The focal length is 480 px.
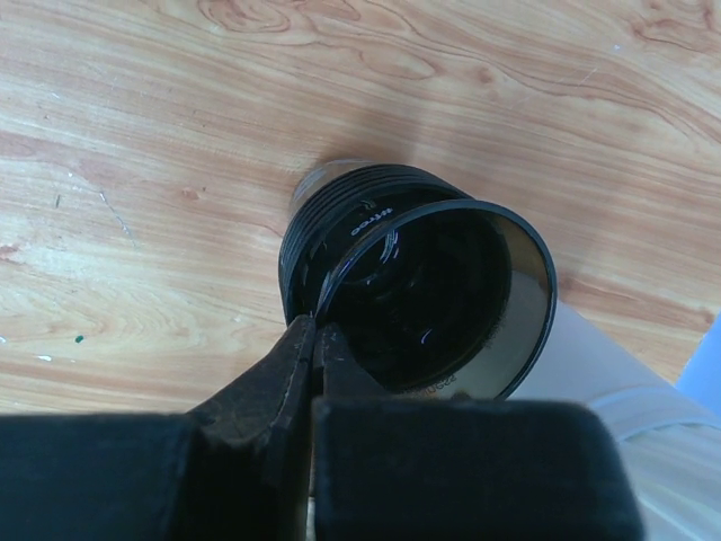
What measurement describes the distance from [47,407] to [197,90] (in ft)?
0.742

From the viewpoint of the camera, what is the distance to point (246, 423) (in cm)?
7.0

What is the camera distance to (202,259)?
289 millimetres

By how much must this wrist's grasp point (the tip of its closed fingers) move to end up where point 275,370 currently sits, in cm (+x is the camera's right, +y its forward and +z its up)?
(-0.4, -5.0, -0.3)

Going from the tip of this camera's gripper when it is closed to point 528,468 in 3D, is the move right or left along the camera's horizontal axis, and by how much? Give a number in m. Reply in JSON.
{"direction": "right", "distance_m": 0.025}

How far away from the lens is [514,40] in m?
0.278

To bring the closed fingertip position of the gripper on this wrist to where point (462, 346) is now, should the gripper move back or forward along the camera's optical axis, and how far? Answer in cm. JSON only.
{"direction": "forward", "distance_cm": 4.8}

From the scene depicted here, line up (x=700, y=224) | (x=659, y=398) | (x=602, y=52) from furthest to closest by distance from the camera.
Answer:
(x=700, y=224) > (x=602, y=52) > (x=659, y=398)

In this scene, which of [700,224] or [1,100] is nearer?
[1,100]

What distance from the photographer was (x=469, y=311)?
200mm

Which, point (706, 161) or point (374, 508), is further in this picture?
point (706, 161)

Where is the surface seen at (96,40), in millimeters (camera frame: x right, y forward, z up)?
(-132, 232, 115)

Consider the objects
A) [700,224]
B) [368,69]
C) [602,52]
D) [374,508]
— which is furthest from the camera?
[700,224]

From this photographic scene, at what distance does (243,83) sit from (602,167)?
0.233 m

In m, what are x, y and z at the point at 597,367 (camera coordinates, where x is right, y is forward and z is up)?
(0.113, 0.236, -0.047)

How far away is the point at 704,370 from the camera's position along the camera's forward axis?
1.433ft

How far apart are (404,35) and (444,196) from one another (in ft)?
0.453

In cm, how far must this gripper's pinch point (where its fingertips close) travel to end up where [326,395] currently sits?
6.4

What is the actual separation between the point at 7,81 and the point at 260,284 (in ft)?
0.558

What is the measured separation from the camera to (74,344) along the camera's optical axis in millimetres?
292

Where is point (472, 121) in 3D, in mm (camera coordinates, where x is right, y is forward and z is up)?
(67, 292, 89)

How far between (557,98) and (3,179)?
319mm

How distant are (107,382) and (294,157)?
191 mm

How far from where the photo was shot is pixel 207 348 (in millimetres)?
313

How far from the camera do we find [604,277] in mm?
360

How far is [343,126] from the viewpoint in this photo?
27.6 cm
